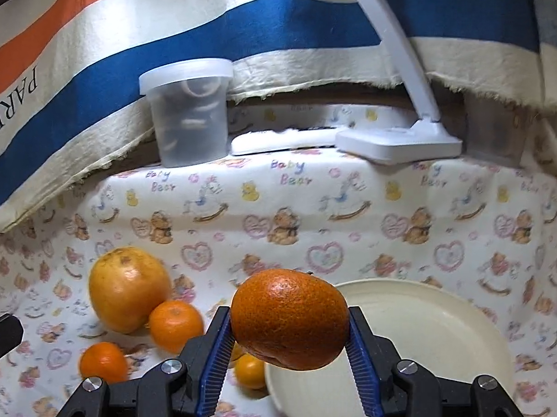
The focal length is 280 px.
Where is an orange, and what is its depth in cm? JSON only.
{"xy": [290, 318], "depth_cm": 9.3}
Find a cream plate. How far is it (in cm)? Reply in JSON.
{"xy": [432, 326], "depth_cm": 22.5}
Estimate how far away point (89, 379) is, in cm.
6.1
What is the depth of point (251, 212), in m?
0.261
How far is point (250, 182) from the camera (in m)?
0.251
